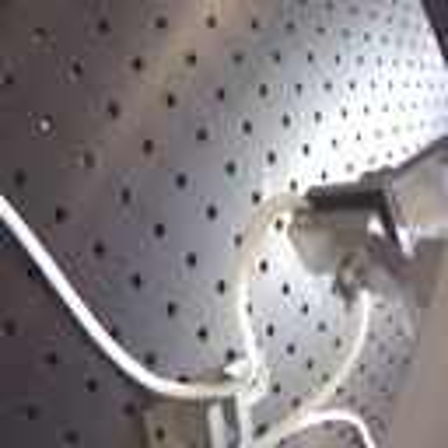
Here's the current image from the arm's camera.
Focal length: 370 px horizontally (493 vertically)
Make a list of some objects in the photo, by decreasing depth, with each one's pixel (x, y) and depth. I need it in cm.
- white cable: [358, 425]; 31.1 cm
- gray metal bracket: [173, 421]; 20.3 cm

